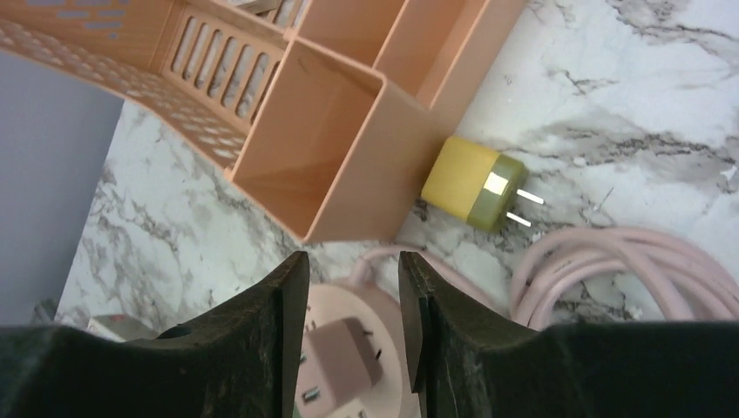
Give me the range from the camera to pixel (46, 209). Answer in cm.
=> 46.6 centimetres
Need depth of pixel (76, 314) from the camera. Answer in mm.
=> 467 millimetres
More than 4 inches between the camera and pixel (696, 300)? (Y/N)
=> Y
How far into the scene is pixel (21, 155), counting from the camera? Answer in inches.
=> 16.6 inches
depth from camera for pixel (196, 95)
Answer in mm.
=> 358 millimetres
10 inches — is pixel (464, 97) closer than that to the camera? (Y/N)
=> Y
